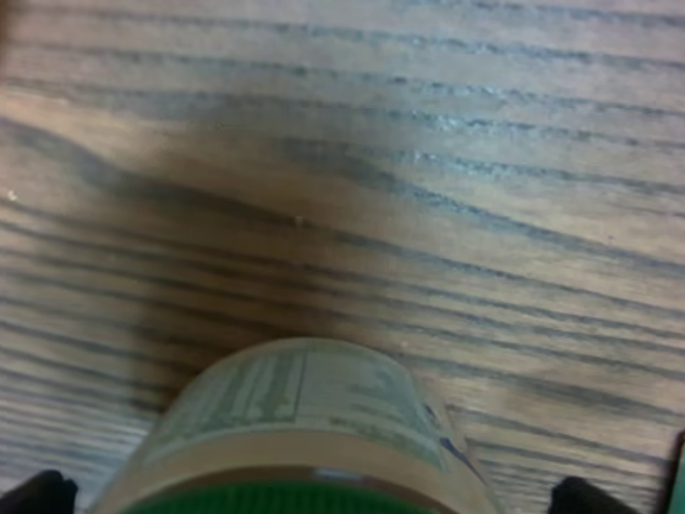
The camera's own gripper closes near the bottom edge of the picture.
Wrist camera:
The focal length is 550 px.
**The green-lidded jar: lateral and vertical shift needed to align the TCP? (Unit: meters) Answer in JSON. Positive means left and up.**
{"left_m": 0.003, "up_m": 0.026}

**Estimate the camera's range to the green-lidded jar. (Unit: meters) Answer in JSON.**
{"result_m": 0.061}

